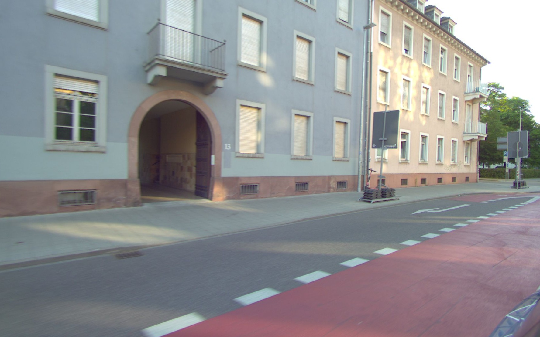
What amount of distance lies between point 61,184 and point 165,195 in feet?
12.6

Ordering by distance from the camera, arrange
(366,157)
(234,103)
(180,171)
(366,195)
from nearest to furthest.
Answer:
(234,103) → (366,195) → (180,171) → (366,157)

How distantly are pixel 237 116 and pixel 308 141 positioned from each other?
162 inches

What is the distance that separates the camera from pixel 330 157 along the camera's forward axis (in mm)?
15122

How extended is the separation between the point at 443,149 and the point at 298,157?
16071 millimetres

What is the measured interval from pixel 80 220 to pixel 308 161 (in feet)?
30.9

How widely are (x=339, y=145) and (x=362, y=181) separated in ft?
8.56

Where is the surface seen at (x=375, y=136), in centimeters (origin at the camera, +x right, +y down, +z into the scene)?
(476, -137, 1355)

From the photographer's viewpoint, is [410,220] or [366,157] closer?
[410,220]

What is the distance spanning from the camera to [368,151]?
56.4ft

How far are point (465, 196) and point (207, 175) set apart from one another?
1319 centimetres

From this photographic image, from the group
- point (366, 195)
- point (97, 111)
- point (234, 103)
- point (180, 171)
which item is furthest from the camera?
point (180, 171)

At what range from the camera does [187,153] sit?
1335cm

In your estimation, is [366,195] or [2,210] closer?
[2,210]

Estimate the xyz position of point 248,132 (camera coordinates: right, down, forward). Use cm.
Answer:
(-86, -139, 1210)

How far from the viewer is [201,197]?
11.4 metres

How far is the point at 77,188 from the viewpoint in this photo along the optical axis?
832 cm

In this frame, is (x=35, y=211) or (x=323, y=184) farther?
(x=323, y=184)

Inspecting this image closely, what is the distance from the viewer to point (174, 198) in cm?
1098

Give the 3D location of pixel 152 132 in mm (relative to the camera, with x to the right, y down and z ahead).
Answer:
(-6707, -1980, 17318)

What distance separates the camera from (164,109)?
560 inches

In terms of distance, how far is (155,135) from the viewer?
1738cm

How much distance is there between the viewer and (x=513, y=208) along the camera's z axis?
1070 centimetres
